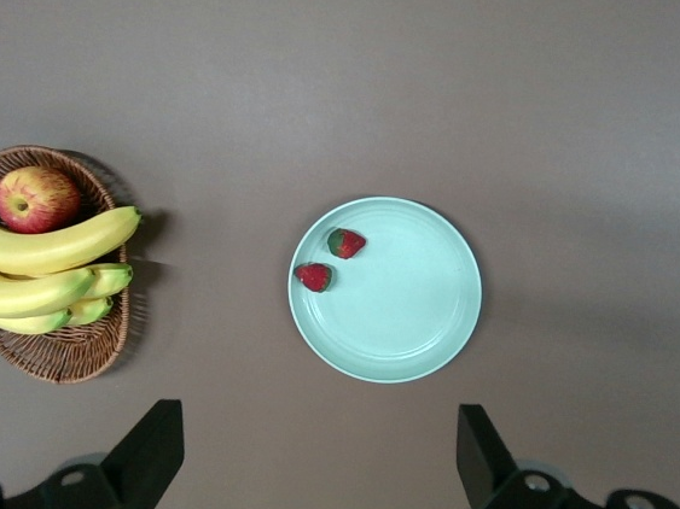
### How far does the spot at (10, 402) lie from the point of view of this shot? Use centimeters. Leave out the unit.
63.4

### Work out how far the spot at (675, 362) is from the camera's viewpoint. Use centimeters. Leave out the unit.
46.5

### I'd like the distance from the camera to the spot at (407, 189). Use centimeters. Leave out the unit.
47.9

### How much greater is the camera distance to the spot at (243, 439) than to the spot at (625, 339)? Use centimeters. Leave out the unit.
10.9

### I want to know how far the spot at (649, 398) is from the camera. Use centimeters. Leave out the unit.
47.7

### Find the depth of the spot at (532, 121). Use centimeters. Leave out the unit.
44.4

